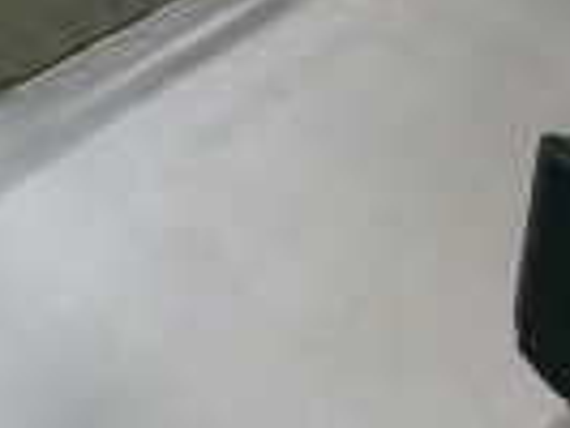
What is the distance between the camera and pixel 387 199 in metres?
0.248

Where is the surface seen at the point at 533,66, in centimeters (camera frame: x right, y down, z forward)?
(7.7, -4.7, 31.0)

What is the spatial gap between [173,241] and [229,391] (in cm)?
3.9

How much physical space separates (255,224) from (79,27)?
0.070 metres

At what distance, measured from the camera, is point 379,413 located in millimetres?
204

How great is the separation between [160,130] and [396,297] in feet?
0.233

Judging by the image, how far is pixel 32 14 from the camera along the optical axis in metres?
0.217

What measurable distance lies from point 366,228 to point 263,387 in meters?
0.057

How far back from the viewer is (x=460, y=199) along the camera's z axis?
0.257m

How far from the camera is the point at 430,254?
23.9 centimetres

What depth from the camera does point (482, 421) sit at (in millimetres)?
210

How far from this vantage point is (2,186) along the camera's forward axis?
211mm

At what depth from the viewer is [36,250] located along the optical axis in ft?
0.663

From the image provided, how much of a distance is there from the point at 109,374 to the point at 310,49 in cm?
13.2

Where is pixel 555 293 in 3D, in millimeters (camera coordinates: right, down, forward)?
(26, 8, 100)

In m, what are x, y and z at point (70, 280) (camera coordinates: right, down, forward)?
(-0.047, 0.015, 0.200)

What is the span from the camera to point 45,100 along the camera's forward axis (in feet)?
0.765
